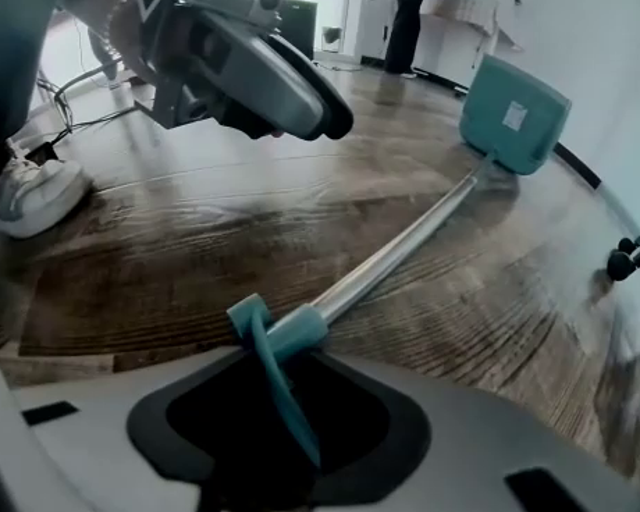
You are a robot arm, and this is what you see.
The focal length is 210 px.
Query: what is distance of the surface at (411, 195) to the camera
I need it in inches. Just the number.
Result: 9.5
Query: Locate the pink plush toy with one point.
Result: Not visible
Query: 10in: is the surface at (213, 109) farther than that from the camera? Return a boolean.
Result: False
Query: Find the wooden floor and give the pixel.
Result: (191, 262)
